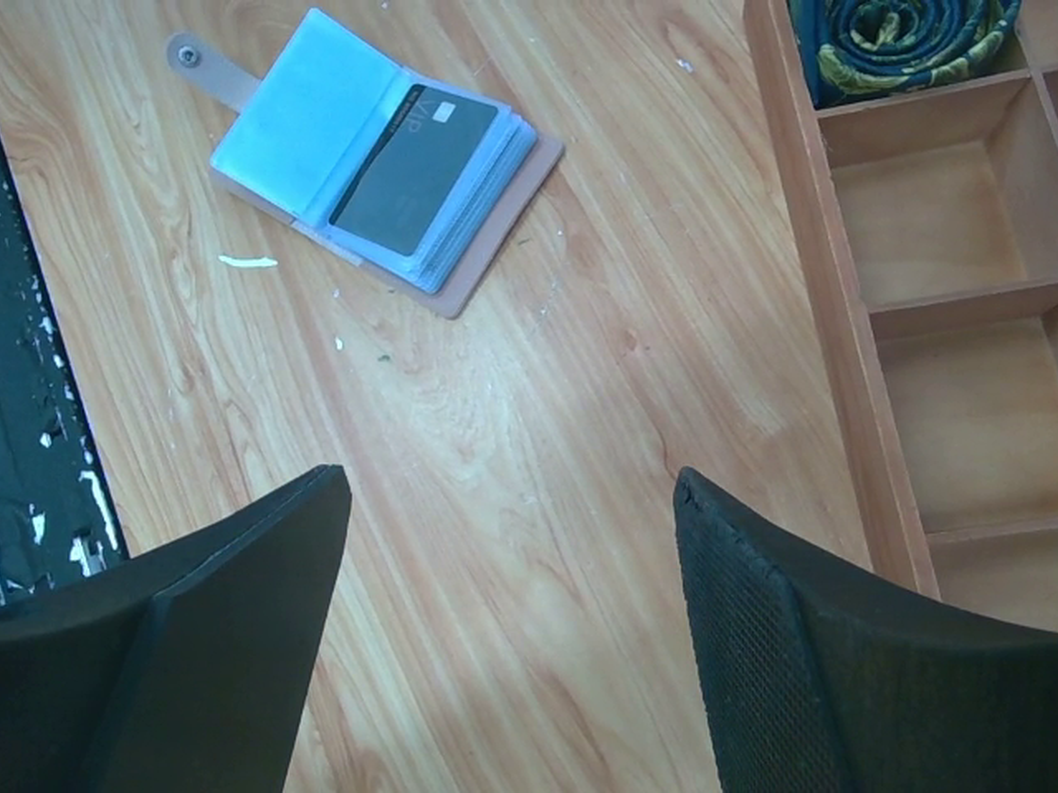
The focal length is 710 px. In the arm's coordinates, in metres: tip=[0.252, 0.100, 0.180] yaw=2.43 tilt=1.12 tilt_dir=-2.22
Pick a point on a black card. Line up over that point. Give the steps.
Black card: pixel (437, 128)
Spot straight below the gripper: (567, 531)
Gap right in the picture: about -0.059 m
Gap up in the picture: about 0.192 m
Picture right, in the arm's axes = (cos(yaw), sin(yaw)) = (cos(2.43), sin(2.43)) = (-0.757, 0.653)
Picture up, in the arm's axes = (-sin(yaw), cos(yaw)) = (-0.653, -0.757)
Move = gap right * picture right + gap up * picture up = -0.059 * (-0.757, 0.653) + 0.192 * (-0.653, -0.757) = (-0.081, -0.184) m
New position = tip + move = (0.252, 0.100) + (-0.081, -0.184) = (0.171, -0.084) m
Distance to move = sqrt((-0.081)^2 + (-0.184)^2) = 0.201 m
Lined up before the move (within 0.02 m)? 0.201 >= 0.02, so no
